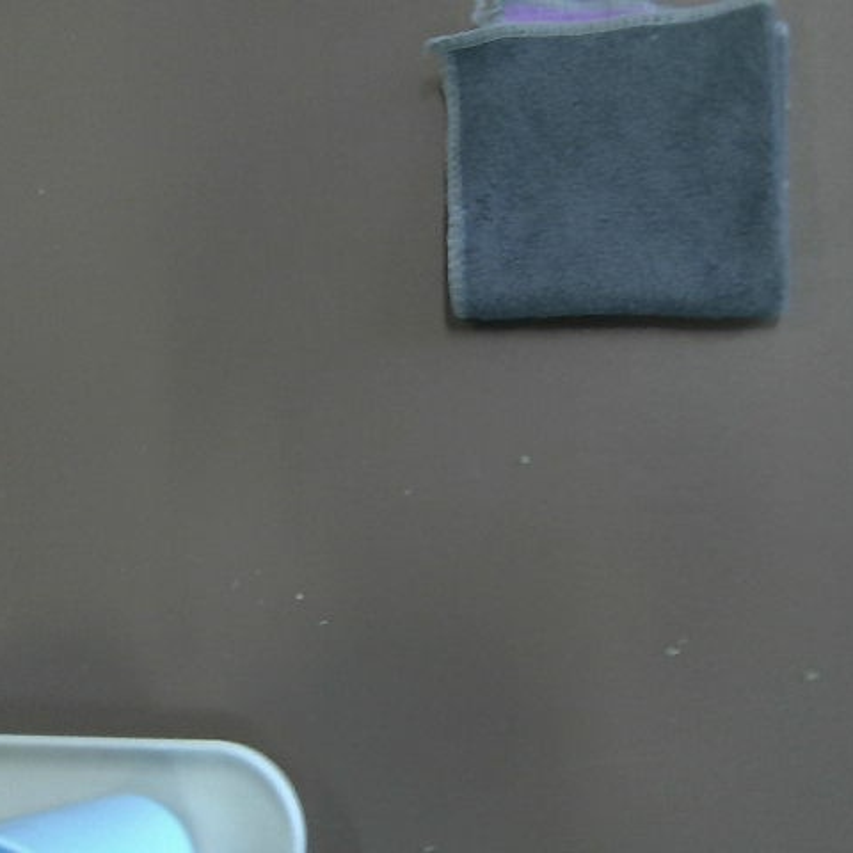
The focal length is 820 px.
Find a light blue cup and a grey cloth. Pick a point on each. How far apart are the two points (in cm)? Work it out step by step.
Light blue cup: at (127, 821), depth ~ 27.4 cm
Grey cloth: at (615, 146), depth ~ 30.9 cm
Gap across the image ~ 29.1 cm
Depth gap = 30.9 - 27.4 = 3.5 cm
Straight-line distance = sqrt(gap across the image**2 + depth gap**2) = sqrt(29.1**2 + 3.5**2) = 29.3 cm
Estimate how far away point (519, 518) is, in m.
0.30
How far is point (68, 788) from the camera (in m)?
0.30
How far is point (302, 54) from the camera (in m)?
0.34
